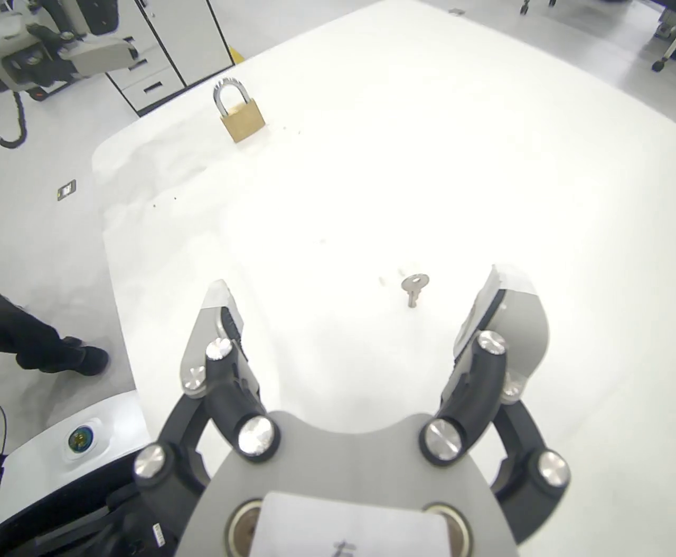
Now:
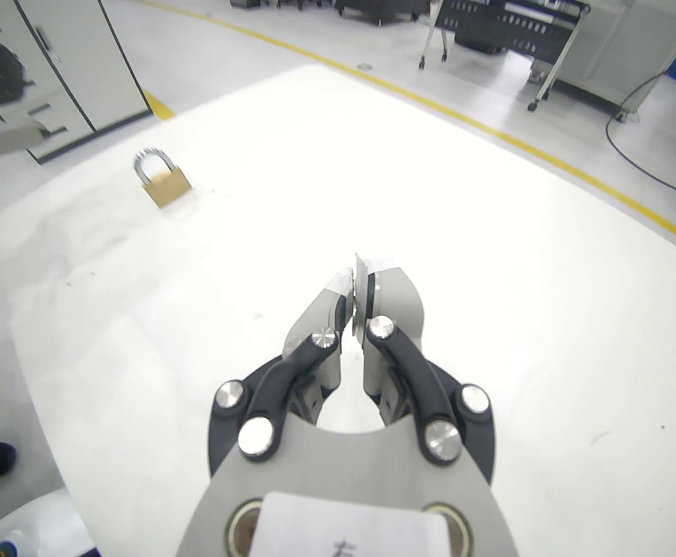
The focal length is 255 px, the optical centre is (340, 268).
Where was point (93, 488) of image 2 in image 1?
[158, 381]
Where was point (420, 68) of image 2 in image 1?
[522, 14]
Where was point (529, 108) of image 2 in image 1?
[654, 68]
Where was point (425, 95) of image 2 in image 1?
[527, 44]
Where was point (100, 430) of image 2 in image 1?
[170, 331]
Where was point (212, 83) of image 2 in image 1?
[290, 36]
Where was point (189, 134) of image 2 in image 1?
[267, 72]
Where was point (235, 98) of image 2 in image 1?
[313, 35]
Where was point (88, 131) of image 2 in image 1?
[180, 86]
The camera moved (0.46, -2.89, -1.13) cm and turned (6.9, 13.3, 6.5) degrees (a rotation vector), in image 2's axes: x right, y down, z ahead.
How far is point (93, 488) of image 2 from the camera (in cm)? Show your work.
Match in image 1: (158, 381)
Lens distortion: too large to triangulate
Depth ≈ 15.6 cm
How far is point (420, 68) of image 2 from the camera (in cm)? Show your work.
Match in image 1: (522, 14)
Lens distortion: too large to triangulate
Depth ≈ 230.0 cm
